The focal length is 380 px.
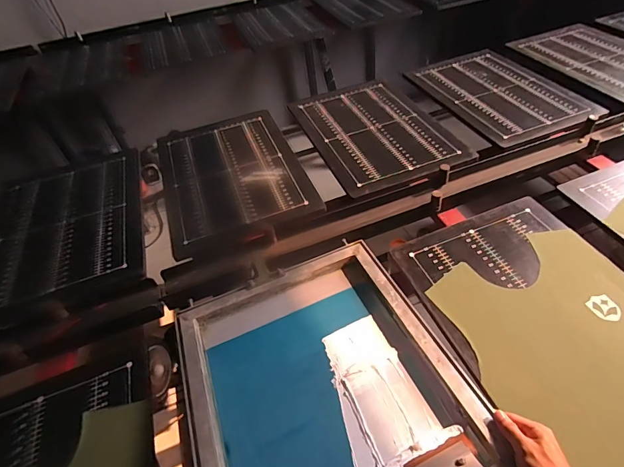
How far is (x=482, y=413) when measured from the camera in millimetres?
536

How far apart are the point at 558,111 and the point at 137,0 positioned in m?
1.962

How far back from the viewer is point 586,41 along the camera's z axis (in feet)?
4.714

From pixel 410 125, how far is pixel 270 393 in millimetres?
901

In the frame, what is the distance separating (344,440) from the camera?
0.569 meters

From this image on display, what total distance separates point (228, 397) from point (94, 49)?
1901mm

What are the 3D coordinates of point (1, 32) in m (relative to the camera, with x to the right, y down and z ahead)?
(-1.437, -0.934, 1.873)

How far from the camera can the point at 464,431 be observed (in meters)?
0.536

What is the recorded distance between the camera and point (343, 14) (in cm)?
191.3

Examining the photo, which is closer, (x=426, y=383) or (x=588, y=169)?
(x=426, y=383)

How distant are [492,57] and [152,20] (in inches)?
65.59

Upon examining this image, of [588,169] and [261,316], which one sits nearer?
[261,316]

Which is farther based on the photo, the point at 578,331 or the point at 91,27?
the point at 91,27

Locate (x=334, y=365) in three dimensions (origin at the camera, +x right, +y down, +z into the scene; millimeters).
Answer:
(39, 227, 660)

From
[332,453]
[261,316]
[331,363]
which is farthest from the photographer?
[261,316]

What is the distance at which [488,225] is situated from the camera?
85.8 cm

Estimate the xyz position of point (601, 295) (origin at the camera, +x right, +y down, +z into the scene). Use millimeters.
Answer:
(554, 118, 704)

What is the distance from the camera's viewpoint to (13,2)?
5.991ft

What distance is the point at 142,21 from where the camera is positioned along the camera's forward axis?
2.007 m

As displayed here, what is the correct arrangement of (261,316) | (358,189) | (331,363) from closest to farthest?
1. (331,363)
2. (261,316)
3. (358,189)

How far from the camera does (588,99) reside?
116.4cm

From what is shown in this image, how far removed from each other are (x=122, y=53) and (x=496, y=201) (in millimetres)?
1931

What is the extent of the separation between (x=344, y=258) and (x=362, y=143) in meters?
0.478
